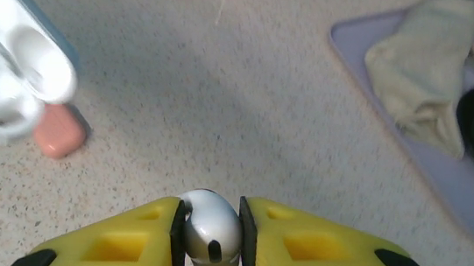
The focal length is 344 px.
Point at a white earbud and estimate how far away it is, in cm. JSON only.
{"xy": [210, 230], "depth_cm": 7.9}
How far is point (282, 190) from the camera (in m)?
0.348
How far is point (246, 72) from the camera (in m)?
0.430
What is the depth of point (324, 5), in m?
0.517
